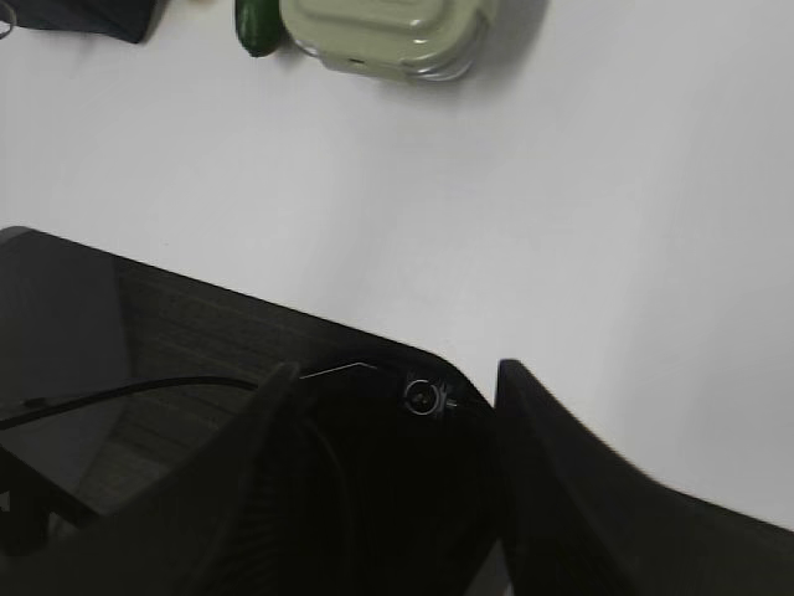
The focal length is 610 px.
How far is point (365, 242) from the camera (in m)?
0.331
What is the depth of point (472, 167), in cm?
31.4
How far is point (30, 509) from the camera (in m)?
0.471
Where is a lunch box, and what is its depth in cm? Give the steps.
Position in the image: (386, 30)
Opposite edges: (292, 40), (484, 40)
Apparent size = 484 - 292 = 192 px
Real size: about 9.1 cm
Depth = focal length * real size / apparent size = 610 * 9.1 / 192 = 28.9 cm
